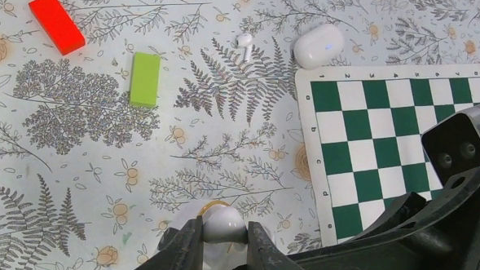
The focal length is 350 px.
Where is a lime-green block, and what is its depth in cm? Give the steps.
Position in the image: (147, 62)
Endpoints: (142, 106), (147, 53)
Size in the image = sqrt((147 - 142)**2 + (106 - 53)**2) = 53 px
True size ~ 5.3 cm
Distance from the camera = focal length * true size / size in the image = 350 * 5.3 / 53 = 35.0 cm
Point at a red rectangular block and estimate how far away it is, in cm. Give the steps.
Position in the image: (60, 28)
Endpoints: (45, 31), (68, 15)
Size in the image = sqrt((68 - 45)**2 + (31 - 15)**2) = 28 px
True size ~ 2.5 cm
Distance from the camera = focal length * true size / size in the image = 350 * 2.5 / 28 = 31.2 cm
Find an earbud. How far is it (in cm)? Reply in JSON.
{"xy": [245, 38], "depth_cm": 37.9}
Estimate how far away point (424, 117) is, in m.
0.459
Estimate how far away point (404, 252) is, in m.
0.147
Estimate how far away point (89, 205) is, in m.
0.322
